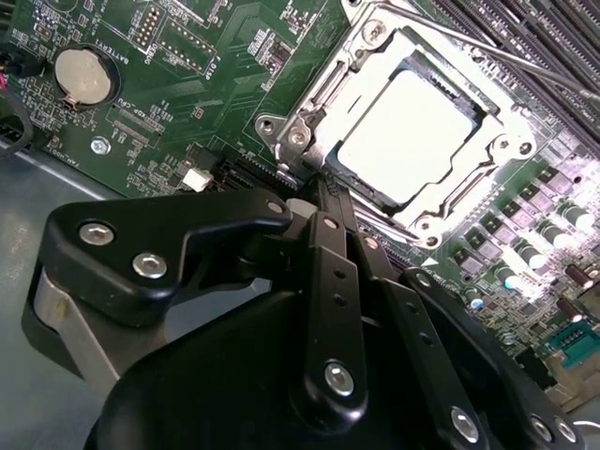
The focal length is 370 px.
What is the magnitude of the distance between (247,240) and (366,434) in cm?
6.0

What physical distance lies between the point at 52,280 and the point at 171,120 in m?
0.094

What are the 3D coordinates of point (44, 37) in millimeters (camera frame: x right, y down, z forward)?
(-94, -69, 136)

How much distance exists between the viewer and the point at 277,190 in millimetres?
164

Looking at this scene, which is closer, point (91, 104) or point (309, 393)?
point (309, 393)

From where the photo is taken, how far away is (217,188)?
0.497ft

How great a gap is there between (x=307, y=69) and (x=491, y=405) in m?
0.124

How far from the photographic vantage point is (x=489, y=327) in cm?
20.6

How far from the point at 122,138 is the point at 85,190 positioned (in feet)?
0.092

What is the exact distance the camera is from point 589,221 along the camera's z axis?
0.167m

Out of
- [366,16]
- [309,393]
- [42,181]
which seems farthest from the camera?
[42,181]

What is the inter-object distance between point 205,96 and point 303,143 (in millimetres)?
43

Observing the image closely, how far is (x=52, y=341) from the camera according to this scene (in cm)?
8.1

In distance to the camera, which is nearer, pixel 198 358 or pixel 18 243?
pixel 198 358

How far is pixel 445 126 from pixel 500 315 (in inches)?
4.67

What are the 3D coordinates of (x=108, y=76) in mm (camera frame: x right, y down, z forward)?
(-71, -54, 138)

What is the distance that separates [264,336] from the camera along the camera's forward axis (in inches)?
3.03

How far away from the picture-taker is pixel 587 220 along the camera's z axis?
0.167m

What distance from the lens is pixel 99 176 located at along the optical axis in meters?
0.162

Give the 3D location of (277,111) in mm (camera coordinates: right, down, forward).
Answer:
(-8, -45, 150)

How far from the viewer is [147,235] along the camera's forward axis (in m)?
0.082

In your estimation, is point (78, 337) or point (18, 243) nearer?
point (78, 337)

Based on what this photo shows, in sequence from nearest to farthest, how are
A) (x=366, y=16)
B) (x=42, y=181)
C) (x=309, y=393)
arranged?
(x=309, y=393), (x=366, y=16), (x=42, y=181)
